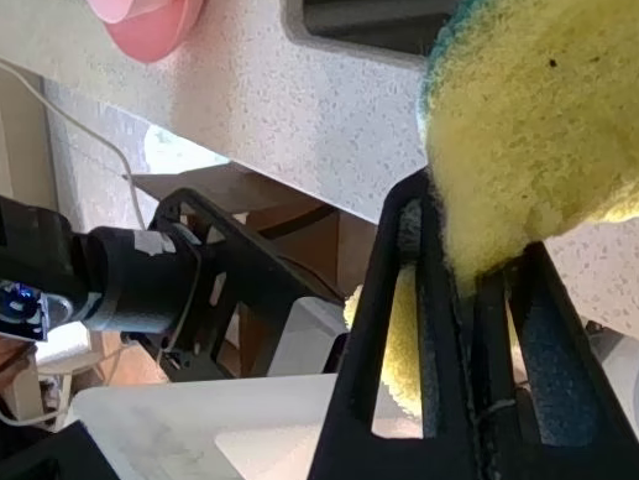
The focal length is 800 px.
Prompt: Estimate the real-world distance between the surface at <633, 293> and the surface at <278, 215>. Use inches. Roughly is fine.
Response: About 57 inches.

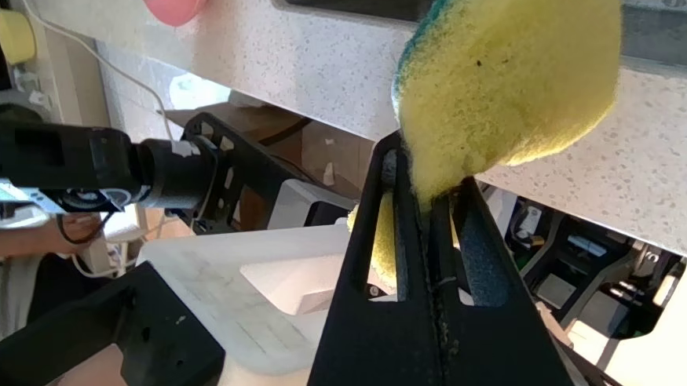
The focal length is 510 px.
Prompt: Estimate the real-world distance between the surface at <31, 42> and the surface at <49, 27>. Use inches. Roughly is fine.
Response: About 4 inches.

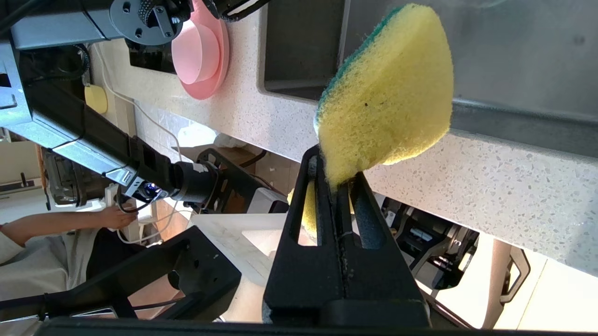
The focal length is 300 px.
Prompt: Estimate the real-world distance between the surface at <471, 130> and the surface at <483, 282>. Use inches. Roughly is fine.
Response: About 32 inches.

